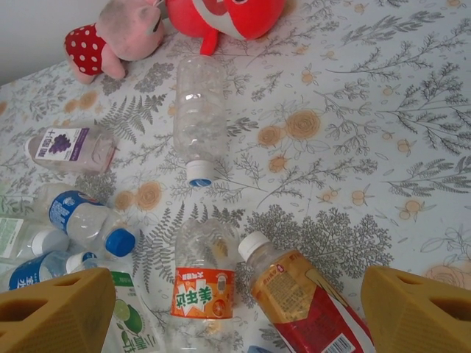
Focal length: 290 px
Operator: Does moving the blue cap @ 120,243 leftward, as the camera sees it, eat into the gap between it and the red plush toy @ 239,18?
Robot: no
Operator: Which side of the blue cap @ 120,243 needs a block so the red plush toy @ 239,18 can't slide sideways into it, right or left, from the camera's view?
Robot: right
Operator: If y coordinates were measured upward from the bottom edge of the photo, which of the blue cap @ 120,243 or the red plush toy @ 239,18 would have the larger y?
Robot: the red plush toy
